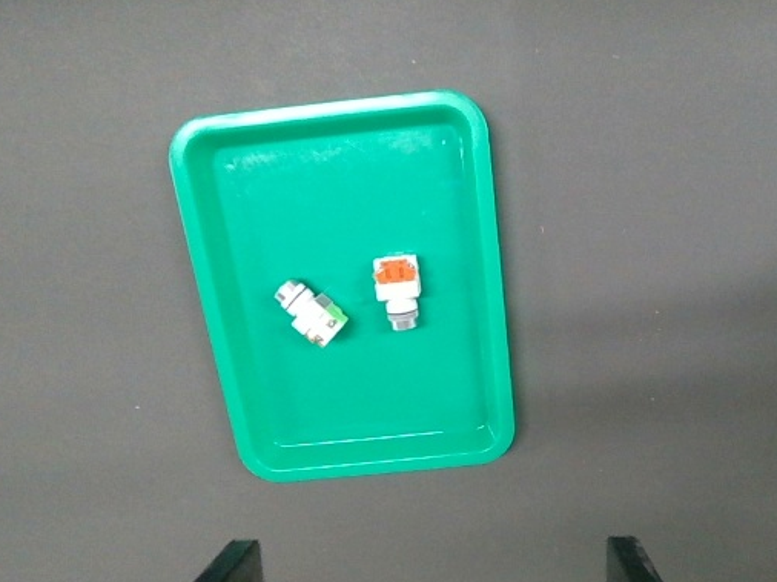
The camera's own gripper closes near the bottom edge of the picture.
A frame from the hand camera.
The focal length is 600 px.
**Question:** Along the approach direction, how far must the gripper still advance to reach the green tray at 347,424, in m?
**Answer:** about 0.417 metres

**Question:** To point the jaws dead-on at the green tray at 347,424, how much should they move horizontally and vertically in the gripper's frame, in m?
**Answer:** 0.115 metres left, 0.044 metres down

